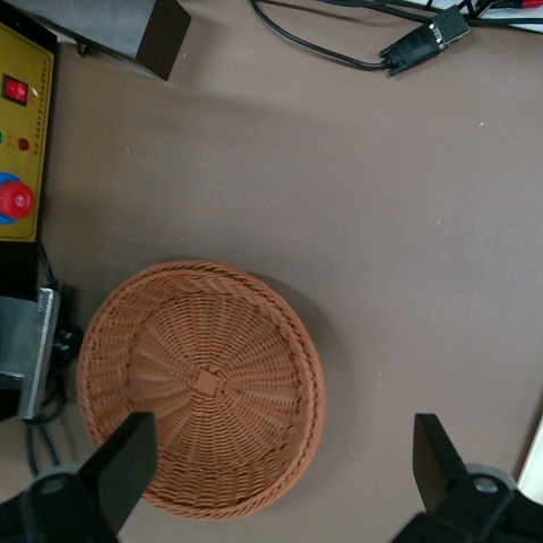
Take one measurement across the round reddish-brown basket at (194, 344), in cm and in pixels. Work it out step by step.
Actual size ≈ 28.8 cm
Edge pixels: (114, 291), (293, 483)
Size in pixels = sqrt((293 - 114)^2 + (483 - 291)^2) = 262 px
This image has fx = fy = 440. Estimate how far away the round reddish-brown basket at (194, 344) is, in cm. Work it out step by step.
Depth = focal length * actual size / size in pixels = 440 * 28.8 / 262 = 48.4 cm
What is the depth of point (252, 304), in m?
0.497
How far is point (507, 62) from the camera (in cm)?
46.0
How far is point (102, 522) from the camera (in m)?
0.085
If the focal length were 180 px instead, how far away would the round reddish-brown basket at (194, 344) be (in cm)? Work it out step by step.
Depth = focal length * actual size / size in pixels = 180 * 28.8 / 262 = 19.8 cm
